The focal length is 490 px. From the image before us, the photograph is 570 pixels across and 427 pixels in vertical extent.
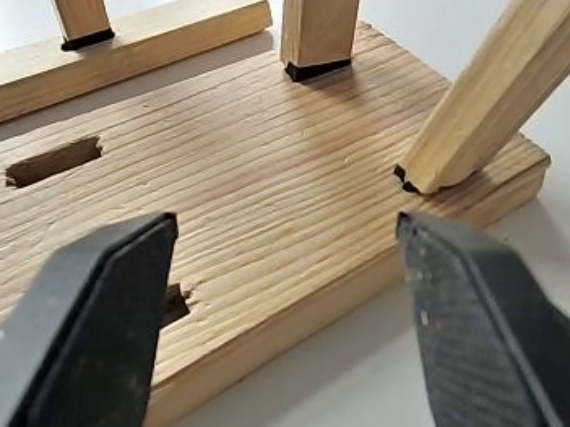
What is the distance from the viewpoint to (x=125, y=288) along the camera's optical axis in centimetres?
7.9

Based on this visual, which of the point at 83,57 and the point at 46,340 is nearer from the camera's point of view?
the point at 46,340

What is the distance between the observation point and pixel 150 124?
0.713 ft

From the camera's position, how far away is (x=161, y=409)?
157mm

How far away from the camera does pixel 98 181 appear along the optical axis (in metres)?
0.197

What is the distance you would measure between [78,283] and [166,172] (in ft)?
0.435

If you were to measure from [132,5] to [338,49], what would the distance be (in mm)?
162

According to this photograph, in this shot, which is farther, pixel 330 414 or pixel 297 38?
pixel 297 38

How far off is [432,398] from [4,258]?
0.152 m

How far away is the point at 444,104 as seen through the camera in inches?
6.64

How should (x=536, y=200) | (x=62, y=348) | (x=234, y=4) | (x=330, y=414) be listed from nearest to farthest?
(x=62, y=348) < (x=330, y=414) < (x=536, y=200) < (x=234, y=4)

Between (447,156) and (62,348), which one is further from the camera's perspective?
(447,156)

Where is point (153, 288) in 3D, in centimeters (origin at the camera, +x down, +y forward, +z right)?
(1.3, 9.1, -2.4)

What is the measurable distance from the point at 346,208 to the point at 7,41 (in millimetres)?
237

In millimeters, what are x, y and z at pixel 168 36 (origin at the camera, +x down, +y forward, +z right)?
(-98, 271, -64)

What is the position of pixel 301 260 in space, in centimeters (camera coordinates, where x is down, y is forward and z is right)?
(1.6, 17.3, 0.6)

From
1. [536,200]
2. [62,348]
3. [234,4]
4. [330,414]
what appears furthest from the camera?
[234,4]

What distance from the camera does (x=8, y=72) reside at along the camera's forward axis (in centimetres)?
24.6

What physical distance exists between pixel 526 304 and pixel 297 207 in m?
0.126

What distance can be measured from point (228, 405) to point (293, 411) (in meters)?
0.022

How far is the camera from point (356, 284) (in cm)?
17.7

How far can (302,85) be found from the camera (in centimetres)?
23.3

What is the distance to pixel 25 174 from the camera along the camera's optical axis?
206 millimetres
